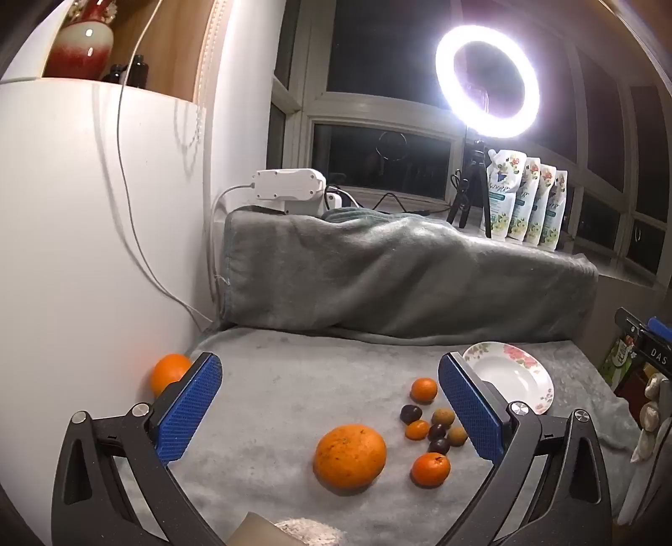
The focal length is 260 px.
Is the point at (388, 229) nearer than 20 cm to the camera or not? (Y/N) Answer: N.
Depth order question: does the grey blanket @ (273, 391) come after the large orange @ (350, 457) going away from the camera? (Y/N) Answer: Y.
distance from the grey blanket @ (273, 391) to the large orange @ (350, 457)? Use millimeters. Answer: Approx. 160 mm.
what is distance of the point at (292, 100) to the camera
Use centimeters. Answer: Approx. 80.3 cm.
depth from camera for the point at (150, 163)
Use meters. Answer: Approx. 0.239 m.
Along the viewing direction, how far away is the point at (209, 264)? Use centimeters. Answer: Approx. 44.6 cm.
